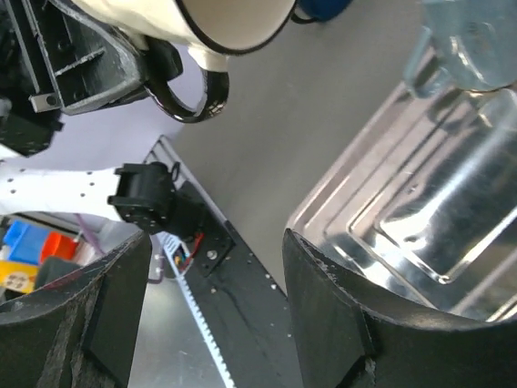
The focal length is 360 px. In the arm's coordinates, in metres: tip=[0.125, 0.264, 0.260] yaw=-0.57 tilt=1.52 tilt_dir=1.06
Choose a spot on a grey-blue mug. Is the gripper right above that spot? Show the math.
Grey-blue mug: at (469, 28)
Where the gripper would land: (428, 339)
Offset right in the picture ≈ 0.128 m
Offset up in the picture ≈ 0.202 m
Picture right, in the arm's axes = (cos(yaw), sin(yaw)) = (cos(-0.57), sin(-0.57)) = (0.842, -0.540)
Picture up, in the arm's axes = (-sin(yaw), cos(yaw)) = (0.540, 0.842)
Move = offset right * picture right + offset up * picture up = 0.128 * (0.842, -0.540) + 0.202 * (0.540, 0.842) = (0.217, 0.101) m
New position = tip + move = (0.125, 0.264) + (0.217, 0.101) = (0.342, 0.365) m
Length of the move = sqrt(0.217^2 + 0.101^2) = 0.239 m
Lined up (within 0.02 m)? 0.239 >= 0.02, so no
